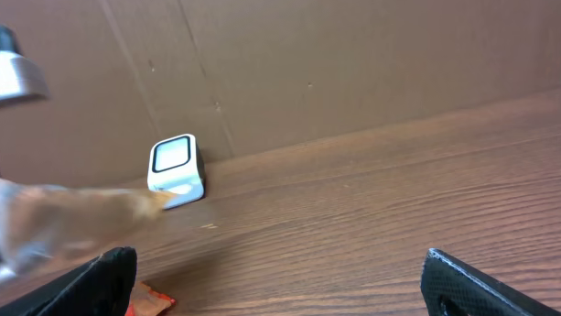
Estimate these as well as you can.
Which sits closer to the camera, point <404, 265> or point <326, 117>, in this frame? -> Point <404, 265>.
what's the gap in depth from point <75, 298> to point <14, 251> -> 11.3 cm.
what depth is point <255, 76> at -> 58.6 cm.
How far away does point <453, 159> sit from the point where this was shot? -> 44.8 cm.
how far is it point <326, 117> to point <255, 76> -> 16.6 cm.
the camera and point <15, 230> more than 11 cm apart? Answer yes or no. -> Yes.
